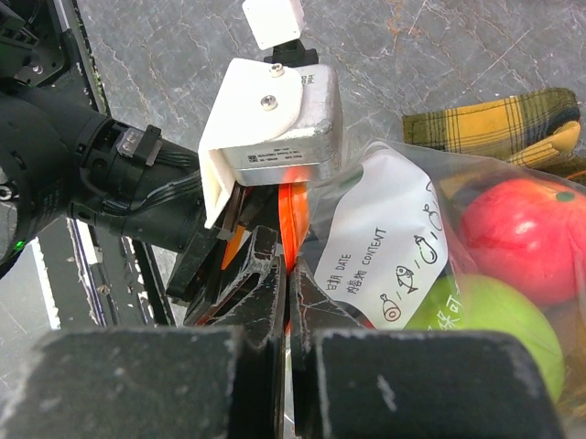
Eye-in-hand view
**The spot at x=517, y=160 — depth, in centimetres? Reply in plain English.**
From the viewpoint of this photo, the spot at x=517, y=160 is 22.8 cm away.

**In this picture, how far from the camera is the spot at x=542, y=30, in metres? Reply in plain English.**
The spot at x=542, y=30 sits 0.279 m from the camera.

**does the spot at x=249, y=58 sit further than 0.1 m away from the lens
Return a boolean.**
True

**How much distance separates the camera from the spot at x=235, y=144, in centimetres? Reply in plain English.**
From the viewpoint of this photo, the spot at x=235, y=144 is 12.4 cm away.

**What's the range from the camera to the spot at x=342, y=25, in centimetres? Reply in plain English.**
The depth of the spot at x=342, y=25 is 32.6 cm.

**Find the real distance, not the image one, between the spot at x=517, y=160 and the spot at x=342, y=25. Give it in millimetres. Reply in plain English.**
The Euclidean distance from the spot at x=517, y=160 to the spot at x=342, y=25 measures 198 mm.

